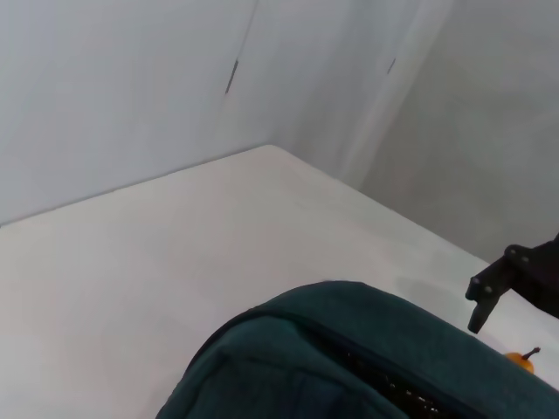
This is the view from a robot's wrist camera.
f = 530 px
Say the depth of the point at (517, 235).
(A) 6.6 m
(B) 13.2 m
(C) 1.6 m
(D) 3.3 m
(C) 1.6 m
At what distance from the camera does the point at (355, 49) appear?
(A) 0.7 m
(B) 1.0 m
(B) 1.0 m
How distant is the point at (517, 235) from the point at (342, 172)?
(A) 0.6 m
(B) 1.2 m
(A) 0.6 m
